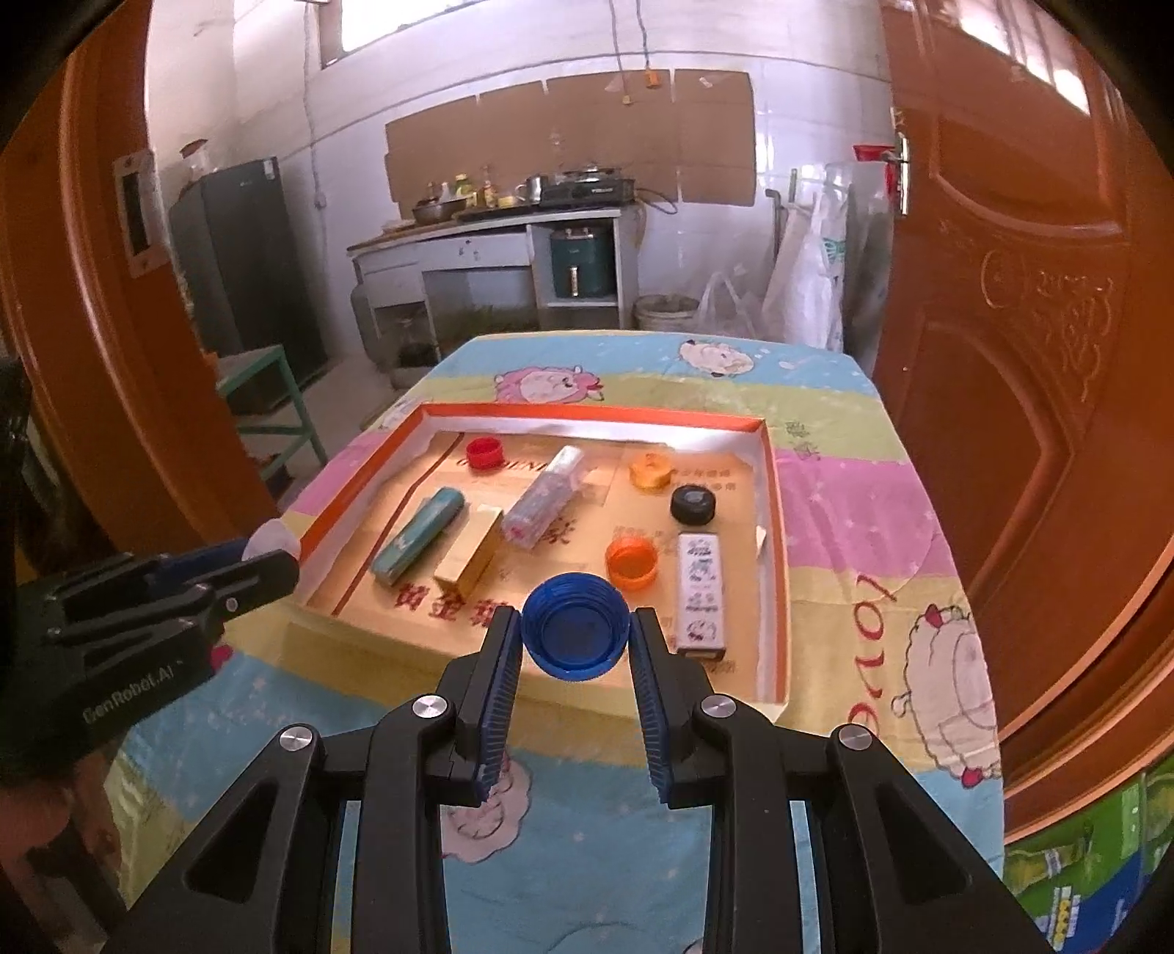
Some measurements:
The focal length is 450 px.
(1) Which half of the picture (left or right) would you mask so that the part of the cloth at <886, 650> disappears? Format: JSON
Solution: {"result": "right"}
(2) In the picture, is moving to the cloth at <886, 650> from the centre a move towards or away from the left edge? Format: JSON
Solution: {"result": "away from"}
